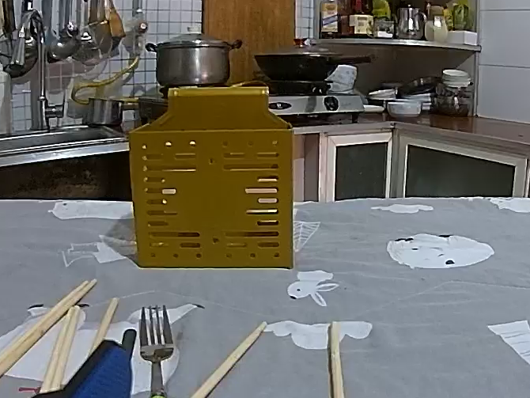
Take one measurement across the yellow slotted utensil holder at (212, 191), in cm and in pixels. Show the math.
Physical span ≈ 14.9 cm
Edge pixels: (130, 176), (292, 177)
Span in the image = √((292 - 130)² + (177 - 176)²) = 162 px
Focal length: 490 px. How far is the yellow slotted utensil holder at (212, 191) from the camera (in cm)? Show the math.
Distance from the camera = focal length × physical span / span in the image = 490 × 14.9 / 162 = 45.1 cm
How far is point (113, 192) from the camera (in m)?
1.26
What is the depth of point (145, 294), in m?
0.38
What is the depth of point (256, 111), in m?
0.49
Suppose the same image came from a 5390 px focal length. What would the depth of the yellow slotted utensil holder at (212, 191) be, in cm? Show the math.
Distance from the camera = focal length × physical span / span in the image = 5390 × 14.9 / 162 = 495.7 cm
